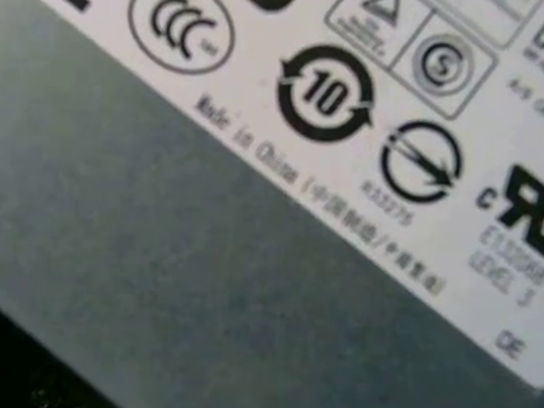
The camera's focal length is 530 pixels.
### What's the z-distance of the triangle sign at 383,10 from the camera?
Close to 3.8 cm.

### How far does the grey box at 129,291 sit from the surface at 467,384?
It comes to 2.5 cm.

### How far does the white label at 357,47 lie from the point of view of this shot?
The camera is 3.8 cm from the white label at 357,47.

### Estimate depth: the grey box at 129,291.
Around 3.7 cm.

